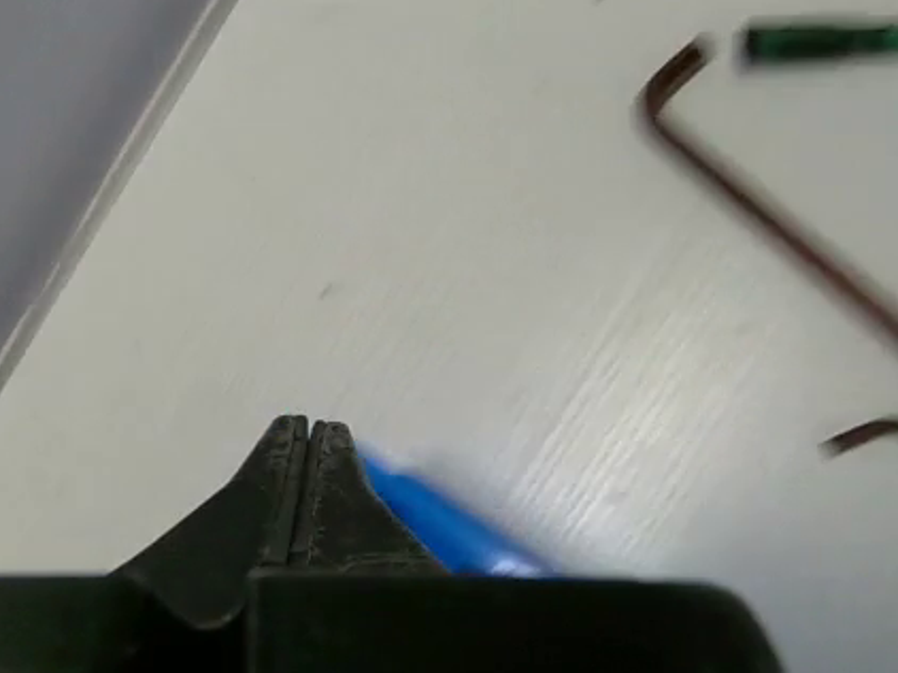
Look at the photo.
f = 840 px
<question>Of the right or left border of the picture, which does the long hex key at 799,235 sit away from?
(a) left
(b) right</question>
<answer>a</answer>
<question>Treating the image as a 2D array with row 0 at the bottom, is the blurry thin screwdriver at 869,37 in a lower-numbered row than the long hex key at 799,235?
(a) no
(b) yes</question>
<answer>a</answer>
